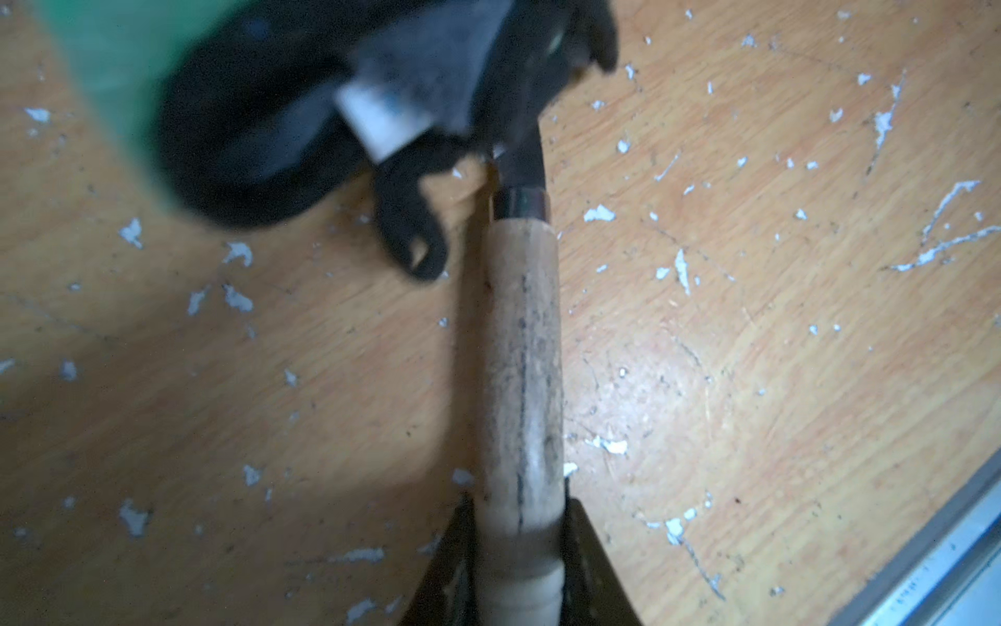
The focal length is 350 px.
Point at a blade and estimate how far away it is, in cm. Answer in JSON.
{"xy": [519, 164], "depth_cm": 9.6}
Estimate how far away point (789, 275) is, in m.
0.121
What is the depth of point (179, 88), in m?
0.094
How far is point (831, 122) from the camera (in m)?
0.126
